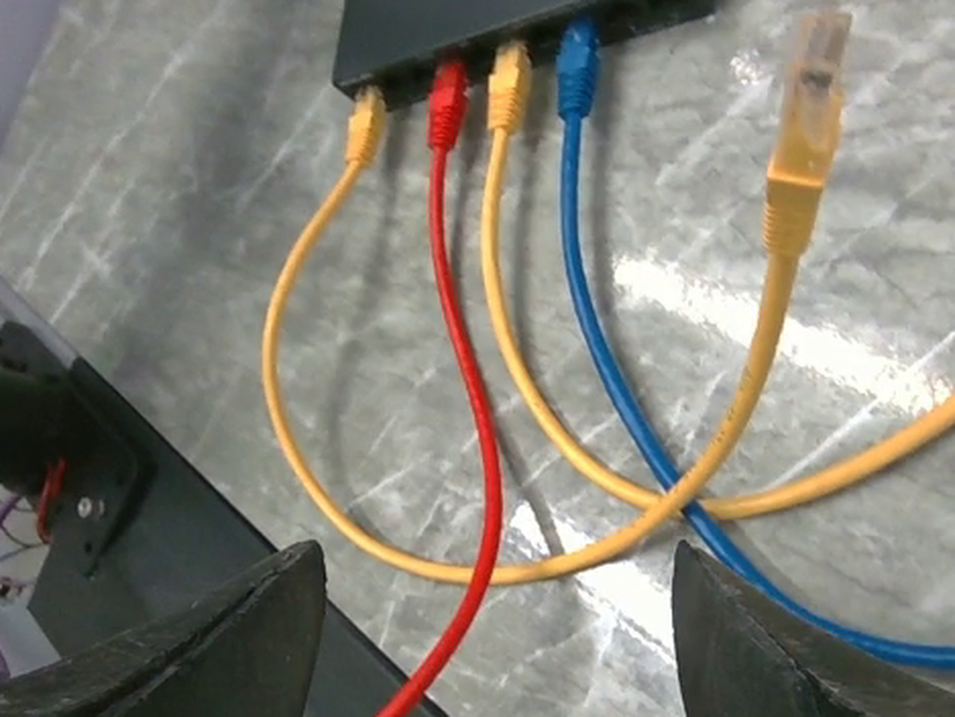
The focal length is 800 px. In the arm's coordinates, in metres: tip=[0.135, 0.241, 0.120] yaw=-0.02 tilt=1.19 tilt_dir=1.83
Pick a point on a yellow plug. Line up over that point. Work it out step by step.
Yellow plug: pixel (510, 82)
Spot straight below the gripper: (716, 597)
Gap right in the image: about -0.058 m
Gap up in the image: about 0.186 m
Image right, in the arm's axes = (cos(yaw), sin(yaw)) = (cos(-0.02), sin(-0.02)) = (1.000, -0.020)
Image up, in the arm's axes = (-sin(yaw), cos(yaw)) = (0.020, 1.000)
Move = gap right * image right + gap up * image up = -0.058 * (1.000, -0.020) + 0.186 * (0.020, 1.000) = (-0.054, 0.187) m
Goal = tip + move = (0.135, 0.241) + (-0.054, 0.187) = (0.081, 0.428) m
Length of the move = sqrt((-0.054)^2 + 0.187^2) = 0.195 m
Lined up already (within 0.02 m)? 0.195 >= 0.02, so no
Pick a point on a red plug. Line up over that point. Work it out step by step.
Red plug: pixel (451, 78)
Spot straight below the gripper: (716, 597)
Gap right in the image: about -0.086 m
Gap up in the image: about 0.199 m
Image right, in the arm's axes = (cos(yaw), sin(yaw)) = (cos(-0.02), sin(-0.02)) = (1.000, -0.020)
Image up, in the arm's axes = (-sin(yaw), cos(yaw)) = (0.020, 1.000)
Move = gap right * image right + gap up * image up = -0.086 * (1.000, -0.020) + 0.199 * (0.020, 1.000) = (-0.082, 0.201) m
Goal = tip + move = (0.135, 0.241) + (-0.082, 0.201) = (0.053, 0.442) m
Length of the move = sqrt((-0.082)^2 + 0.201^2) = 0.217 m
Lined up already (within 0.02 m)? 0.217 >= 0.02, so no
